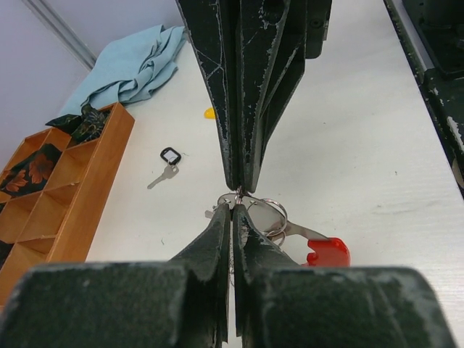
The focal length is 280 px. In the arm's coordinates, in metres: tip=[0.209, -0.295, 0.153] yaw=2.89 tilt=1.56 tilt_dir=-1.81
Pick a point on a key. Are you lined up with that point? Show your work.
Key: pixel (170, 172)
Where the gripper would land if lowered straight down: (303, 285)
Offset right in the image ≈ -0.166 m
Offset up in the image ≈ 0.179 m
Image right, in the arm's axes = (cos(yaw), sin(yaw)) = (cos(2.89), sin(2.89)) = (-0.969, 0.249)
Image up, in the arm's axes = (-sin(yaw), cos(yaw)) = (-0.249, -0.969)
Move = offset right * image right + offset up * image up = -0.166 * (-0.969, 0.249) + 0.179 * (-0.249, -0.969) = (0.116, -0.215) m
Goal = tip + move = (0.209, -0.295) + (0.116, -0.215) = (0.325, -0.510) m
Distance to move = sqrt(0.116^2 + (-0.215)^2) = 0.244 m
Lined up (within 0.02 m)? 0.244 >= 0.02, so no
